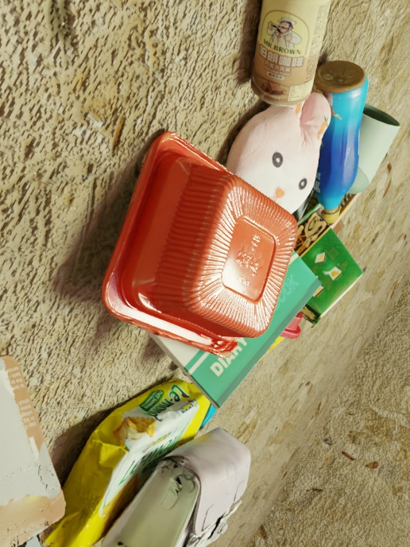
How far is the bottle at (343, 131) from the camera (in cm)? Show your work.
Opposite edges: (334, 60), (334, 221)
True span ≈ 19.6 cm
Apparent span = 221 - 60 = 161 px
Focal length ≈ 730 px
Distance from the camera = focal length × true span / apparent span = 730 × 19.6 / 161 = 88.9 cm
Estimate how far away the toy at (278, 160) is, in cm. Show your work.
Opposite edges: (323, 95), (256, 189)
True span ≈ 12.1 cm
Apparent span = √((323 - 256)² + (189 - 95)²) = 115 px
Distance from the camera = focal length × true span / apparent span = 730 × 12.1 / 115 = 76.8 cm
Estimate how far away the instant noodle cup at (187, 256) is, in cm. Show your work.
Opposite edges: (209, 156), (149, 331)
True span ≈ 16.2 cm
Apparent span = √((209 - 149)² + (331 - 156)²) = 185 px
Distance from the camera = focal length × true span / apparent span = 730 × 16.2 / 185 = 63.9 cm
